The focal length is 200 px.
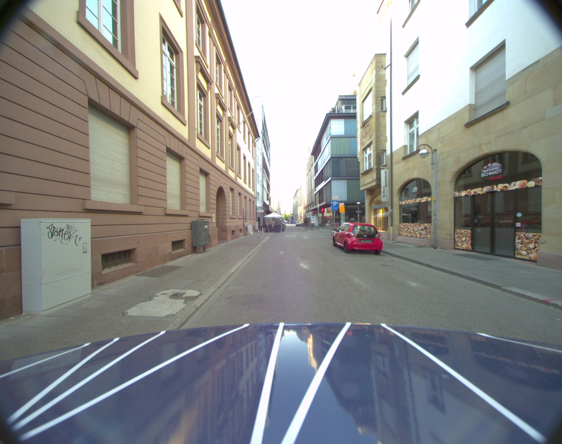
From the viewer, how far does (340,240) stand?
32.9 ft

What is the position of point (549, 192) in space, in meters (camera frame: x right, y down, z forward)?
(7.22, -0.85, 5.34)

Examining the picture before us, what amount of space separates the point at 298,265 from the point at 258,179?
2643 centimetres

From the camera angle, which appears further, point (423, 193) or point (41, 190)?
point (423, 193)

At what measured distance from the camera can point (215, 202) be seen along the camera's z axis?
38.4ft

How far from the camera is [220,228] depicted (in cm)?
1386

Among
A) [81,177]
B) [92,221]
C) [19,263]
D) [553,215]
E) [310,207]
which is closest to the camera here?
[19,263]

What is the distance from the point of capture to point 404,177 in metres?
11.8

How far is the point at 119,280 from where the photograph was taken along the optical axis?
4.82 metres

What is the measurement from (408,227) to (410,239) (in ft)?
2.52

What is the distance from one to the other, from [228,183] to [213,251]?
6.21 meters

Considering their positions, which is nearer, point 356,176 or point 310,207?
point 356,176

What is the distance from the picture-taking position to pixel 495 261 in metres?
6.81

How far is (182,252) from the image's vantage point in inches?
314

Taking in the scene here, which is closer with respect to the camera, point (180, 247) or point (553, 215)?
point (553, 215)

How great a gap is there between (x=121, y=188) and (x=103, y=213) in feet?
3.88

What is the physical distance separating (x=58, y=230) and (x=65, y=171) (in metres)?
1.26

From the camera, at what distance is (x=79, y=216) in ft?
12.9

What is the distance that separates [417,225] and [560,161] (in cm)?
635

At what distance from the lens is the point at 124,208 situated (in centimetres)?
537

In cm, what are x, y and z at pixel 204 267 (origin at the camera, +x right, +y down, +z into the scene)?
(-275, 152, 701)

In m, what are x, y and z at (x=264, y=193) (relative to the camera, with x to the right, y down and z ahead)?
(-3.39, -5.81, 37.66)

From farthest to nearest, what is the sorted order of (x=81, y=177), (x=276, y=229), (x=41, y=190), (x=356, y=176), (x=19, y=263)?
(x=356, y=176)
(x=276, y=229)
(x=81, y=177)
(x=41, y=190)
(x=19, y=263)
